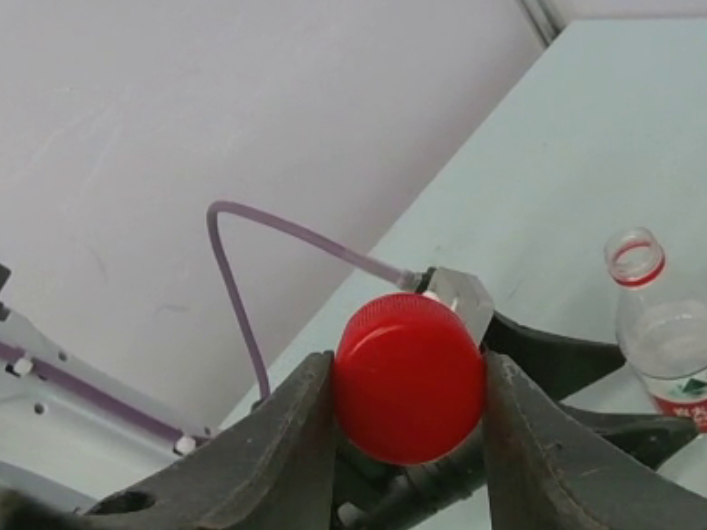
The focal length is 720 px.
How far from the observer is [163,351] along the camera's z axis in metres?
0.841

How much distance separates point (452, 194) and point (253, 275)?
25.6 centimetres

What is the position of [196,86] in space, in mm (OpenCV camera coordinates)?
(-165, -189, 782)

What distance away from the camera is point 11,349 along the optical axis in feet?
1.187

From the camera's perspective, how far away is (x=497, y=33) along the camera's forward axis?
0.939 meters

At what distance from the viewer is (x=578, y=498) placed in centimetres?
7.4

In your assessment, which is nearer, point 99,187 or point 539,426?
point 539,426

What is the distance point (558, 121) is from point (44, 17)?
0.537 m

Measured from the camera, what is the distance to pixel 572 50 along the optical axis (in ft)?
2.905

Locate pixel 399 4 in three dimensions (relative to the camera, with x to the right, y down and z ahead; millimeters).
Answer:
(56, -312, 864)

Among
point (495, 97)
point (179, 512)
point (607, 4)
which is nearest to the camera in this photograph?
point (179, 512)

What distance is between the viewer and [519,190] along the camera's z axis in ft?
2.513

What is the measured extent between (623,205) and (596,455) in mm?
611

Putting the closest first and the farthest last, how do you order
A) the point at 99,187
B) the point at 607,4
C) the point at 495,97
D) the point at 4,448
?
1. the point at 4,448
2. the point at 99,187
3. the point at 607,4
4. the point at 495,97

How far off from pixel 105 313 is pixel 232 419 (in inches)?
7.26

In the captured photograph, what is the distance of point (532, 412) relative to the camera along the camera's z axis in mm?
105

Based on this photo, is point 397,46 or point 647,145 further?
point 397,46

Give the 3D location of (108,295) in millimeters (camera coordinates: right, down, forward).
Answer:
(-264, 33, 797)

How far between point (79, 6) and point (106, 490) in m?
0.508

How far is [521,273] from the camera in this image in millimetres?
679

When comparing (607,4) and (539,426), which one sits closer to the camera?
(539,426)

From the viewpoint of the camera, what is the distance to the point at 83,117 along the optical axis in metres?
0.740

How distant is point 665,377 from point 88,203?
592 millimetres
